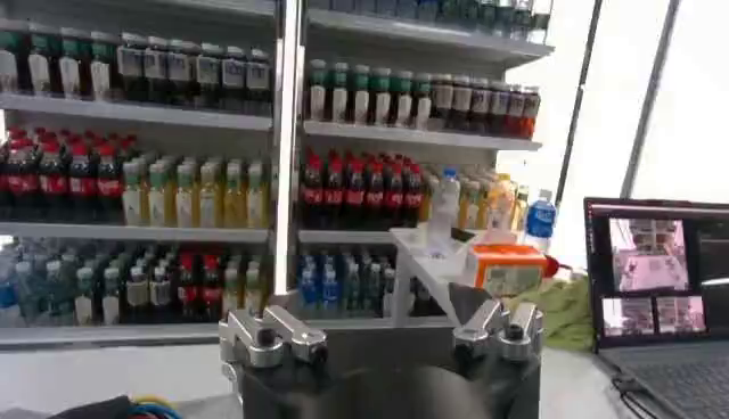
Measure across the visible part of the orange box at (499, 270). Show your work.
True span: about 15.6 cm
Edge pixels: (464, 270), (543, 270)
Span in the image = 543 - 464 = 79 px
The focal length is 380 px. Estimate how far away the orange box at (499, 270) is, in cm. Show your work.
Distance from the camera = focal length * true span / span in the image = 380 * 15.6 / 79 = 75.0 cm
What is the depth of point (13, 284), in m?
1.112
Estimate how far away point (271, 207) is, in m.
1.169
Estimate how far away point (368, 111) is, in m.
1.279
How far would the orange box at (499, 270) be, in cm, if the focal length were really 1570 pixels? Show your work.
Distance from the camera = focal length * true span / span in the image = 1570 * 15.6 / 79 = 310.0 cm
